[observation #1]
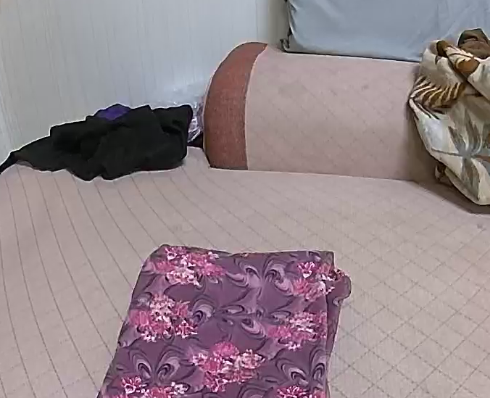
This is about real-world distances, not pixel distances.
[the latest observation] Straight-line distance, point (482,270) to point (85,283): 21.3 inches.
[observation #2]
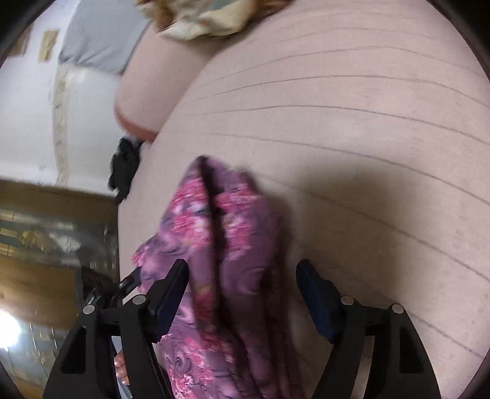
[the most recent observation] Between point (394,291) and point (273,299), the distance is 3.3 inches.
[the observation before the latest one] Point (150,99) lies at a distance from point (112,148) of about 15.0 inches.
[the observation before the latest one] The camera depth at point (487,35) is 31.8 inches.
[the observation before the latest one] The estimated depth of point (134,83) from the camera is 46.0 inches.
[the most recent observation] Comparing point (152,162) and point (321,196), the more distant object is point (152,162).
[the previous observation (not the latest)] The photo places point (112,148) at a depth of 33.1 inches.
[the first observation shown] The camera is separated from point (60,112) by 49.2 inches.
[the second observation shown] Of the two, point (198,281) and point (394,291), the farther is point (198,281).
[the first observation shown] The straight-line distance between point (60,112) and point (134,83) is 10.6 inches.
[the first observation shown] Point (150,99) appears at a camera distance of 46.4 inches.
